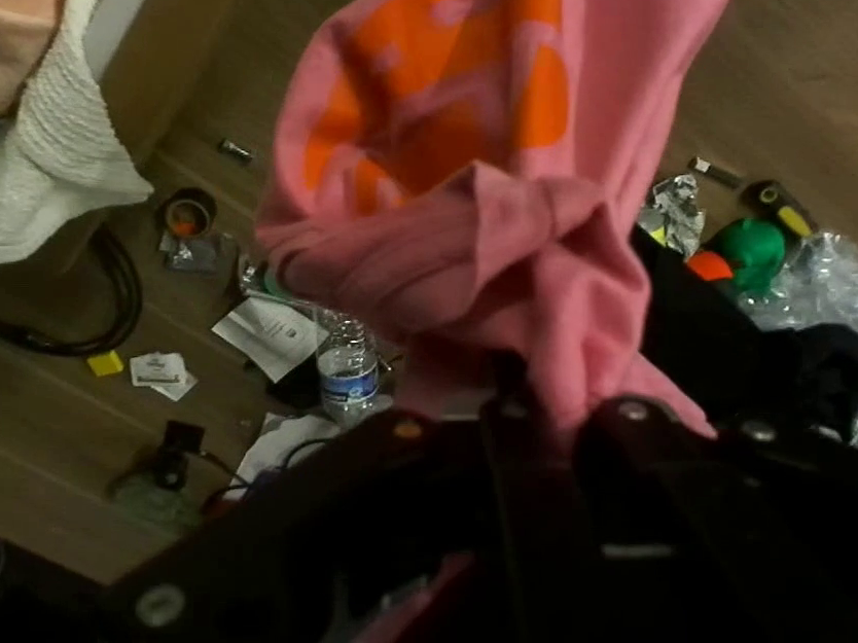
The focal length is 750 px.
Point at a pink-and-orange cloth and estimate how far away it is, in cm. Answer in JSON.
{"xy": [475, 121], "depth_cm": 14.8}
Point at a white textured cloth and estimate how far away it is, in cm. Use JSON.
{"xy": [8, 181], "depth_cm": 37.0}
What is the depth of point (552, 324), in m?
0.132
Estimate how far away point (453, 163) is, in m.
0.150
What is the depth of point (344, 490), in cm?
10.5
